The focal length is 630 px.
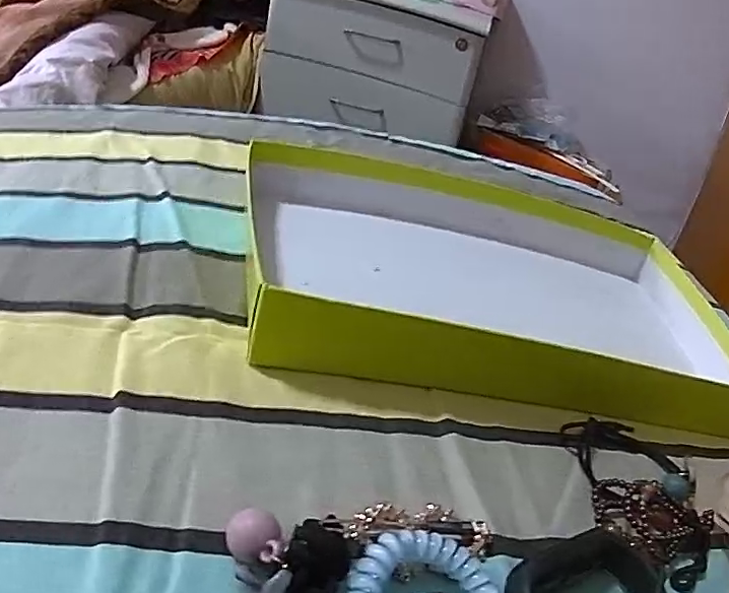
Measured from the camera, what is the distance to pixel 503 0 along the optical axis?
1.299 meters

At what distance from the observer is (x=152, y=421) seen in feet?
0.614

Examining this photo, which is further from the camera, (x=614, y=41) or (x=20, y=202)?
(x=614, y=41)

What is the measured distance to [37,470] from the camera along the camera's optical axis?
0.158 metres

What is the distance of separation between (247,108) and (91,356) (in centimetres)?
101.7

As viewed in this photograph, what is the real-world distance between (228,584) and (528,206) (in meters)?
0.298

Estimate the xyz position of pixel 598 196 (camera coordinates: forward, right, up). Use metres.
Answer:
(0.562, 0.225, 0.101)

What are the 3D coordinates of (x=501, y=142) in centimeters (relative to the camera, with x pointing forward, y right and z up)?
(133.0, 31.1, 34.0)

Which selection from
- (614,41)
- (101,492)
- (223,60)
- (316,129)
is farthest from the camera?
(614,41)

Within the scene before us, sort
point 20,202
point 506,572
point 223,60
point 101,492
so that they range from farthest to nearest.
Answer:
1. point 223,60
2. point 20,202
3. point 506,572
4. point 101,492

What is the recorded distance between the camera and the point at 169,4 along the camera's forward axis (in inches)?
40.71

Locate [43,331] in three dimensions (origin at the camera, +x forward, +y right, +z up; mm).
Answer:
(208, -117, -10)

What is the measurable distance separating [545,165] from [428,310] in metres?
1.151

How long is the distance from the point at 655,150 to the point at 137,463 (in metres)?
1.574

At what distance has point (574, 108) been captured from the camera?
1.450 m

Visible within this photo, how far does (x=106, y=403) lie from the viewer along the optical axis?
18.8cm

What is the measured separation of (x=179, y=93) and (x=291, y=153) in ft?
2.326

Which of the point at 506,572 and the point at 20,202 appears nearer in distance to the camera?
the point at 506,572

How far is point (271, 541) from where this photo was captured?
0.495 ft

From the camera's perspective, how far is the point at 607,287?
383 millimetres

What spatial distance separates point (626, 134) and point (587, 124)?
10.5cm

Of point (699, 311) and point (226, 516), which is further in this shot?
point (699, 311)

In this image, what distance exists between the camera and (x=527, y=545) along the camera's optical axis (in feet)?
0.632
